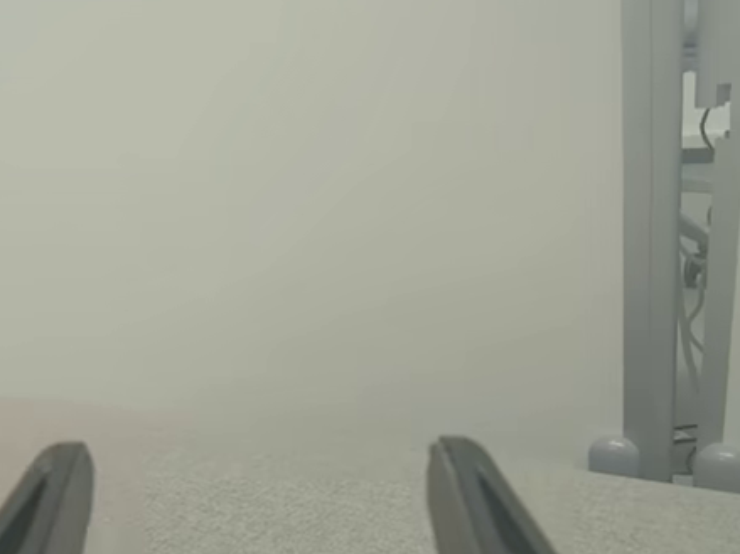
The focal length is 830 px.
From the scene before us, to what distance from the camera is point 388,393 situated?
0.743 metres

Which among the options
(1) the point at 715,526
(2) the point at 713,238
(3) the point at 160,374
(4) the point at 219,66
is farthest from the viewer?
(3) the point at 160,374

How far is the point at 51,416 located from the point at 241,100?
32.3cm

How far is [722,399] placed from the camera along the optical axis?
614 millimetres

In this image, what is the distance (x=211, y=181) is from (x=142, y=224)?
0.357ft

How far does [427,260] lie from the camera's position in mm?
682

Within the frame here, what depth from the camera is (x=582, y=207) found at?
61.4 cm

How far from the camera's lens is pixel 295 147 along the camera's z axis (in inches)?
27.65

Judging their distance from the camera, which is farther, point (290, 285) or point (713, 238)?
point (290, 285)

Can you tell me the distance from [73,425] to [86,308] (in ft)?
1.362

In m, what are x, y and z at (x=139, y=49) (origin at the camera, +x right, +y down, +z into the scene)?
(-0.210, -0.207, 0.744)

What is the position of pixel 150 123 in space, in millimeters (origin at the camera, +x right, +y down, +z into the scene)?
(-205, -144, 765)

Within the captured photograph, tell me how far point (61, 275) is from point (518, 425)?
1.706 feet

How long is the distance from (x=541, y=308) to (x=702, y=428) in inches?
5.44

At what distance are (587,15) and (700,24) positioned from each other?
67 mm

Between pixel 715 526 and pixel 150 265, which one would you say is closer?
pixel 715 526

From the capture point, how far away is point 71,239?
2.854 ft

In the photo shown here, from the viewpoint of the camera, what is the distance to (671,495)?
38.3 centimetres

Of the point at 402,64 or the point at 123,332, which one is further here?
the point at 123,332

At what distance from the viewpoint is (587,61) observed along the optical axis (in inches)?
22.81

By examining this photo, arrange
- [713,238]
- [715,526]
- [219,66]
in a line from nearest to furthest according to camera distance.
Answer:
[715,526] → [713,238] → [219,66]

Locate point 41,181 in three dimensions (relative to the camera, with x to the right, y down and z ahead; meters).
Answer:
(-0.353, -0.104, 0.861)

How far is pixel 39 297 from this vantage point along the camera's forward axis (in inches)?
36.55
